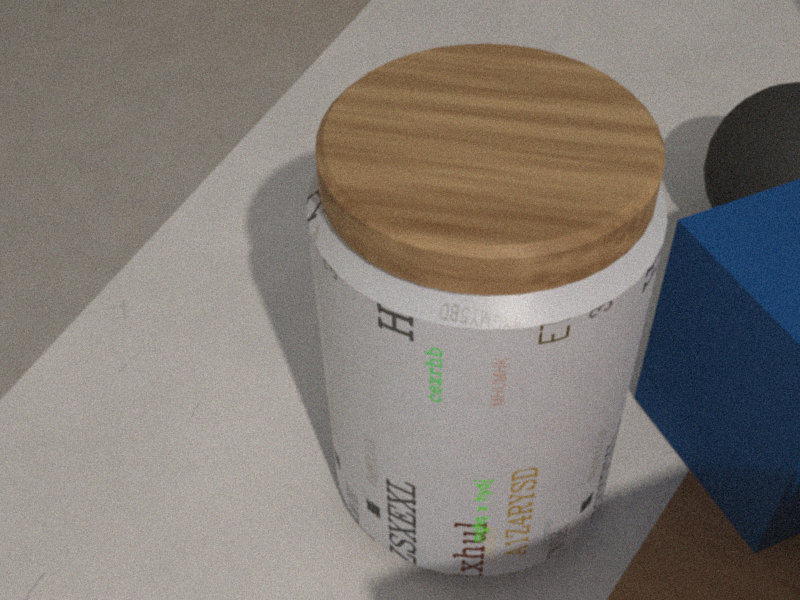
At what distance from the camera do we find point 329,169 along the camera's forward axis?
0.733 ft

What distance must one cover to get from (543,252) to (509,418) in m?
0.051

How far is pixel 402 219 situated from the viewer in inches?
8.30

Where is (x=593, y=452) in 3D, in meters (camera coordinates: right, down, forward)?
(0.053, 0.042, 0.269)

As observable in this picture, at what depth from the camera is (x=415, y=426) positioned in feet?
0.810

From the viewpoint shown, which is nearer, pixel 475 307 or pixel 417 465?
pixel 475 307

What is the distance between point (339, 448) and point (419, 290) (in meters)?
0.091

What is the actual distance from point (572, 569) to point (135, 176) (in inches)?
60.08

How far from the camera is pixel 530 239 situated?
206mm

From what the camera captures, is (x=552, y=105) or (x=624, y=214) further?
(x=552, y=105)

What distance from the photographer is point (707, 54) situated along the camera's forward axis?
501mm

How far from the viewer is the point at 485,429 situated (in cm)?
24.1

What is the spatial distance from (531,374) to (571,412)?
0.024 m

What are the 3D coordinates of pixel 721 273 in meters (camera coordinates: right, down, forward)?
(0.090, -0.007, 0.274)

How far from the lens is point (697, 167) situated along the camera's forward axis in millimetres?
437

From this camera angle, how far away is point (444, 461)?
254 mm
